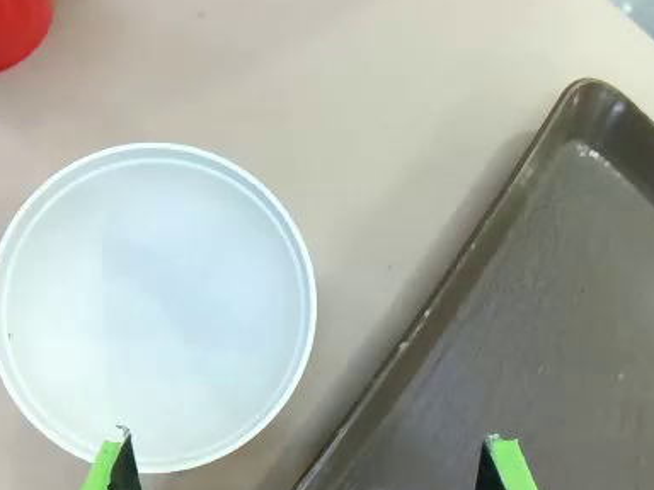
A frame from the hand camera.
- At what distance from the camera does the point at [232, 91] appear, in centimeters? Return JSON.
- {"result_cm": 26.9}
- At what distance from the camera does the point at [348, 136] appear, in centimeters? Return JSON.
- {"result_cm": 27.4}
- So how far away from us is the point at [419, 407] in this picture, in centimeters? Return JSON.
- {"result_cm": 25.0}
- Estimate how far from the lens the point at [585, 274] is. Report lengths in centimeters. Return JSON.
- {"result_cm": 27.7}
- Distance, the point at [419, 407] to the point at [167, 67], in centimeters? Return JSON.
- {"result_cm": 18.6}
